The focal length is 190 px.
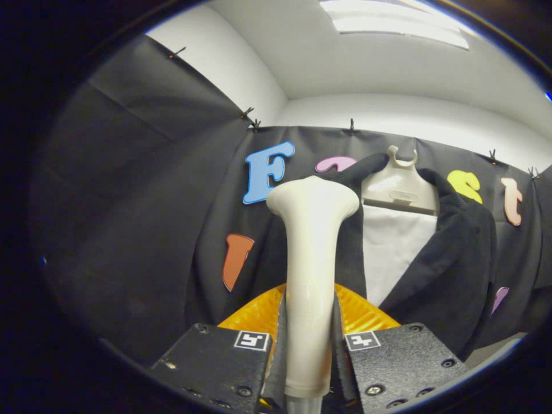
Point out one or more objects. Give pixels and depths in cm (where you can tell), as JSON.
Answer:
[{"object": "dark jacket", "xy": [456, 259], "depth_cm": 13.6}, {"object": "pale hanger", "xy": [399, 187]}, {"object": "garment steamer", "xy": [310, 276], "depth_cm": 11.2}]

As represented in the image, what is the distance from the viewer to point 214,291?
2.302ft

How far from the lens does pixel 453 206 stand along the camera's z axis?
169 mm

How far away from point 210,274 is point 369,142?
1050mm

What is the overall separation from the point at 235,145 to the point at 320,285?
1.022 m

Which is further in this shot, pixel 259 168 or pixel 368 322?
pixel 259 168

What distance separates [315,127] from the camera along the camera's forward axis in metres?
0.978

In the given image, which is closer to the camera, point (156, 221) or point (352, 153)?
point (156, 221)

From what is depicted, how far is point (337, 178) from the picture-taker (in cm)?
27.1

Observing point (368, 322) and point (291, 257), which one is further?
point (291, 257)

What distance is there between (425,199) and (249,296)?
0.334 m

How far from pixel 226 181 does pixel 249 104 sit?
1159 millimetres

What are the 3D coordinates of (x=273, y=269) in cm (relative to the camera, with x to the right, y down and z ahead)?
(-0.6, 10.2, 25.4)

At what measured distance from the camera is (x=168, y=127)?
622 millimetres

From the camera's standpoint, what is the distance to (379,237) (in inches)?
8.68

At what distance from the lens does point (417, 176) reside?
0.255m

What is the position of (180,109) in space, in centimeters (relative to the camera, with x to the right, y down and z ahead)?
(-47.2, -50.1, 64.5)

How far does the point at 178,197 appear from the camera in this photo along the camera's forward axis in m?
0.703
